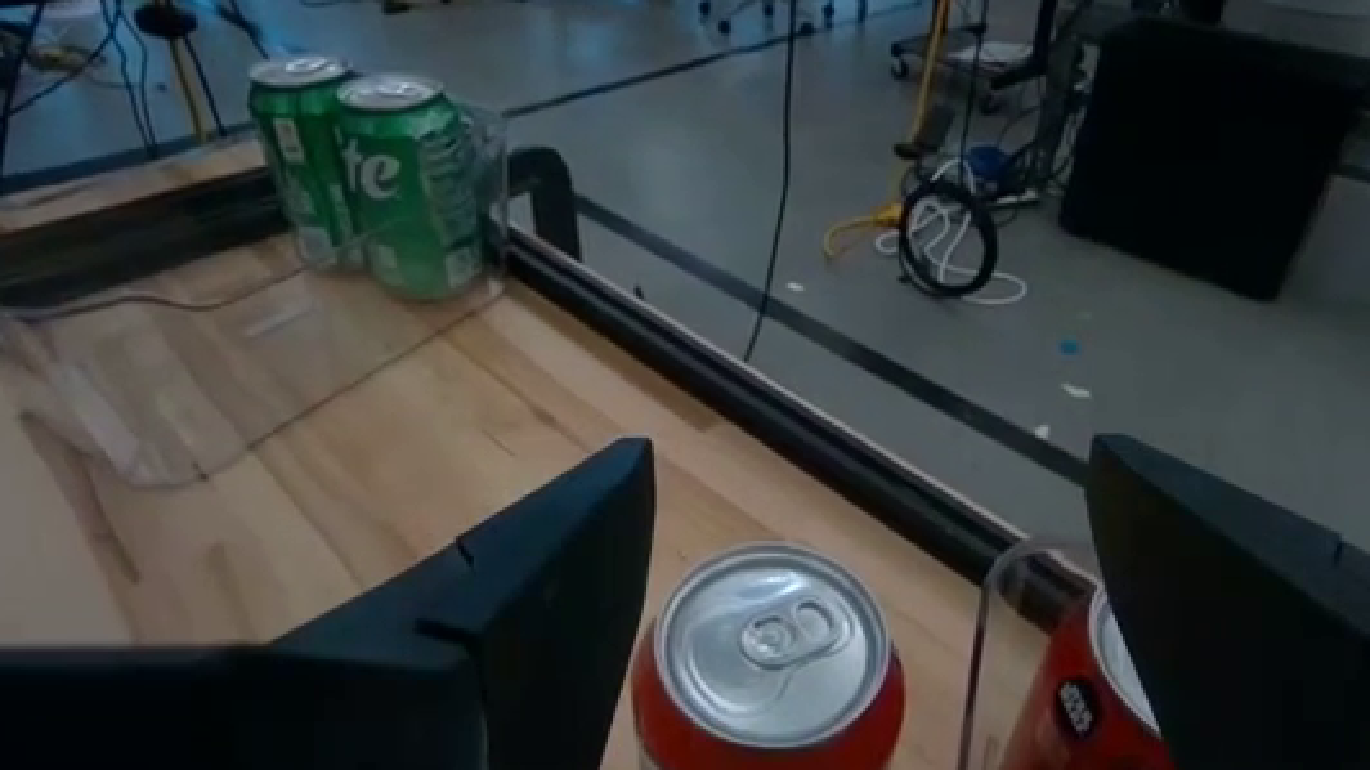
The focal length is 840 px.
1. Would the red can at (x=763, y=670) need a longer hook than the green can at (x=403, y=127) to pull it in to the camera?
No.
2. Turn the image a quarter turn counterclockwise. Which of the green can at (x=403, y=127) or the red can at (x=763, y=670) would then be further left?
The green can.
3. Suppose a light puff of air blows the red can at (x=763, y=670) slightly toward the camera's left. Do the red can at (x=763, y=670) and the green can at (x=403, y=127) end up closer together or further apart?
Closer together.
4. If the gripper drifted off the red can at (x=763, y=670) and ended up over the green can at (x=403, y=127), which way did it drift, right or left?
Left.
